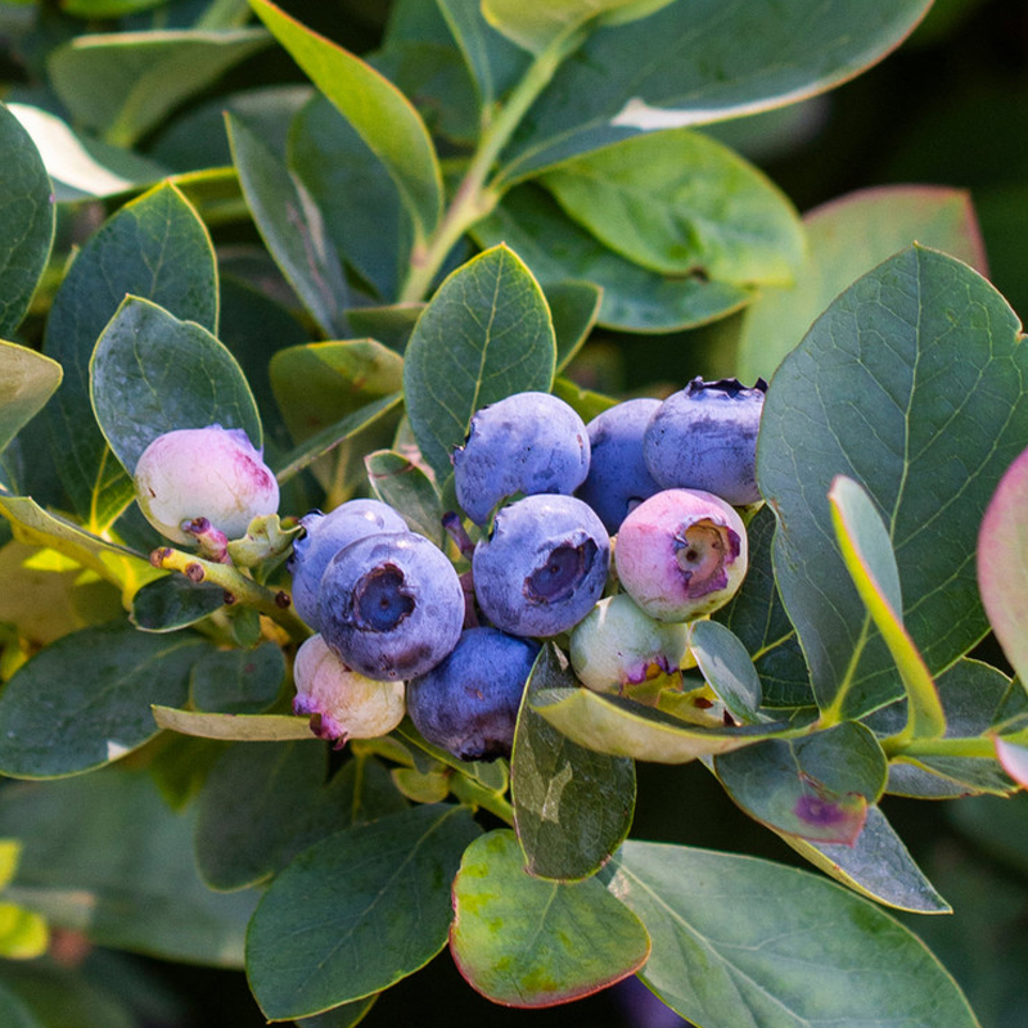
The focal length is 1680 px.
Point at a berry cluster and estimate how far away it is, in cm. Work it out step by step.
Position in the image: (522, 559)
Edge pixels: (167, 533), (758, 497)
Size in pixels = sqrt((758 - 167)^2 + (533 - 497)^2) = 592 px
Real size ≈ 6.2 cm
Depth = focal length * real size / size in pixels = 1680 * 6.2 / 592 = 17.6 cm
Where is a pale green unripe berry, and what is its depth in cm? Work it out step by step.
Position in the image: (203, 482)
Edge pixels: (134, 479), (278, 485)
Size in pixels = sqrt((278 - 134)^2 + (485 - 479)^2) = 144 px
Real size ≈ 1.6 cm
Depth = focal length * real size / size in pixels = 1680 * 1.6 / 144 = 18.7 cm
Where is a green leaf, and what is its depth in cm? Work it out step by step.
Position in the image: (88, 306)
Edge pixels: (75, 512), (167, 185)
Size in pixels = sqrt((167 - 75)^2 + (512 - 185)^2) = 340 px
Real size ≈ 4.2 cm
Depth = focal length * real size / size in pixels = 1680 * 4.2 / 340 = 20.8 cm
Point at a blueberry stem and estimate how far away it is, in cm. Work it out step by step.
Position in the image: (233, 586)
Edge pixels: (157, 548), (310, 630)
Size in pixels = sqrt((310 - 157)^2 + (630 - 548)^2) = 174 px
Real size ≈ 1.9 cm
Depth = focal length * real size / size in pixels = 1680 * 1.9 / 174 = 18.3 cm
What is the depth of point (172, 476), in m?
0.180
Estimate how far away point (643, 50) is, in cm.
26.4
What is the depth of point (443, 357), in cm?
19.8
